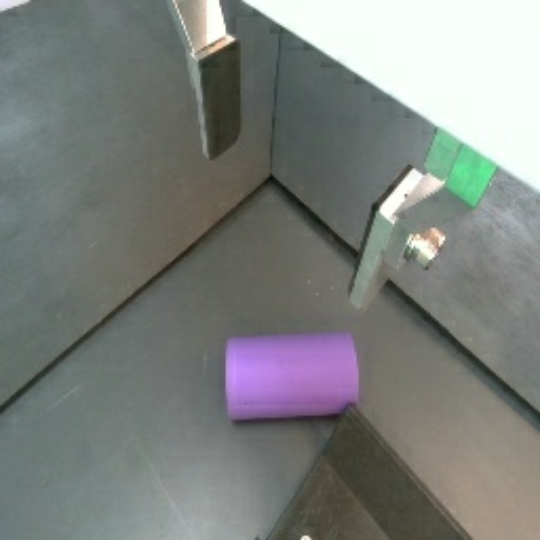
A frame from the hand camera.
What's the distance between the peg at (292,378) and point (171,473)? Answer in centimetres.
11cm
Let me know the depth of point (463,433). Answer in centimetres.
27cm
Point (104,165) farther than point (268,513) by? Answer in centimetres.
6cm
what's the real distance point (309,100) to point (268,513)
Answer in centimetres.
32cm
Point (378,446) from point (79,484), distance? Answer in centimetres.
23cm
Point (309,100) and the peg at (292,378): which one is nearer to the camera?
The peg at (292,378)
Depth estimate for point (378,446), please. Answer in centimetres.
24cm
